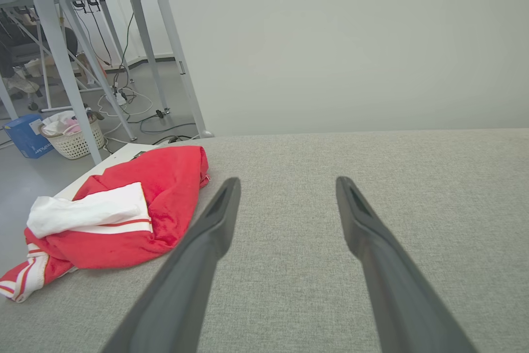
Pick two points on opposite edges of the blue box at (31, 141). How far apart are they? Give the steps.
True size ≈ 21.5 cm
Edge pixels: (20, 117), (38, 156)
Size in pixels = √((38 - 20)² + (156 - 117)²) = 43 px
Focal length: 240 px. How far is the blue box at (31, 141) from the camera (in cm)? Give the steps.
Depth = focal length · true size / size in pixels = 240 · 21.5 / 43 = 120.0 cm
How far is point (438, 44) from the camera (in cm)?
52.5
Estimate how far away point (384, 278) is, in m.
0.064
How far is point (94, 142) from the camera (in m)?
0.986
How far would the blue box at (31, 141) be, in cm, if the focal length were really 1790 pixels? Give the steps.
Depth = focal length · true size / size in pixels = 1790 · 21.5 / 43 = 895.0 cm
